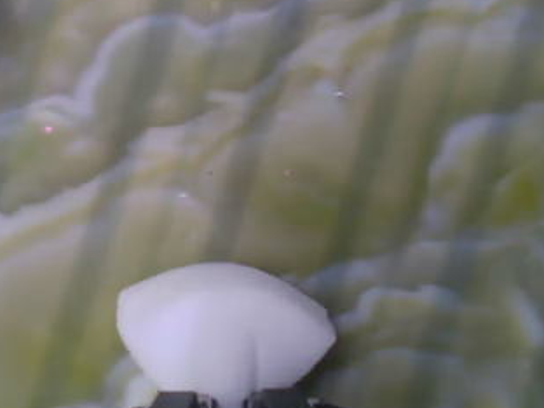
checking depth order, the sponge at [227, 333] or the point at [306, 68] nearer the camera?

the sponge at [227, 333]

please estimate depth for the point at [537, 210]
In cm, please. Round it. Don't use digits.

twenty-seven centimetres

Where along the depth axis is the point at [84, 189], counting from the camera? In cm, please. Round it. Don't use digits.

twenty-six centimetres

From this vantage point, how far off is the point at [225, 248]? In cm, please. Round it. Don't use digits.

twenty-seven centimetres

